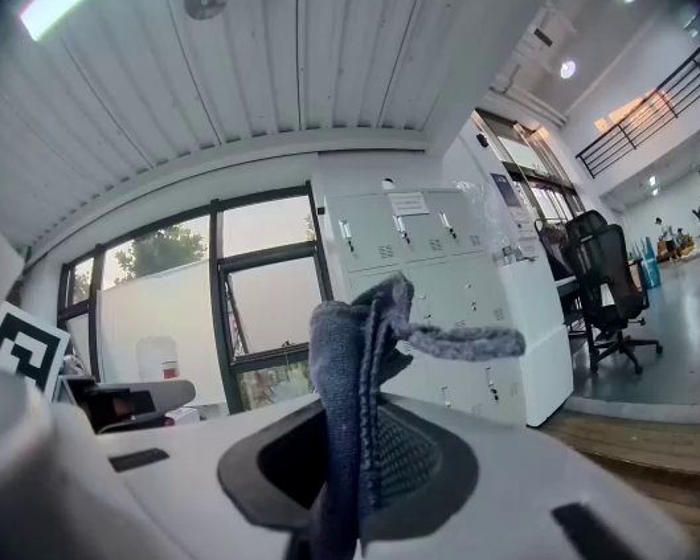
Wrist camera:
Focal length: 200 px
The spot at column 230, row 256 is how far from the camera in metres? Answer in JSON.
=> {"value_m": 1.54}
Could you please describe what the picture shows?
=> The picture shows a dark blue-grey cloth standing up from a dark opening in a pale device, with dark-framed windows, light-coloured lockers and a black office chair in the room beyond.
whats closer to the camera the blue-grey cloth located at column 347, row 399 or the spot at column 438, row 134
Answer in JSON.
=> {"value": "blue-grey cloth located at column 347, row 399"}
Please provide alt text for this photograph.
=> A wide-angle view of a bright workspace with fabric held upright in the foreground and lockers behind it.
distance from camera to the spot at column 293, row 391 in metres? Answer in JSON.
=> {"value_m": 1.37}
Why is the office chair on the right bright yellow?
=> The office chair on the right is not yellow; it is black.
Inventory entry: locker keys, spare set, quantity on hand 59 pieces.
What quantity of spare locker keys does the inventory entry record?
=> The inventory entry records 59 pieces.
How far apart are the blue-grey cloth located at column 347, row 399 and the spot at column 172, row 264 in real space, point to point in metres? Answer in JSON.
=> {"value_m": 2.15}
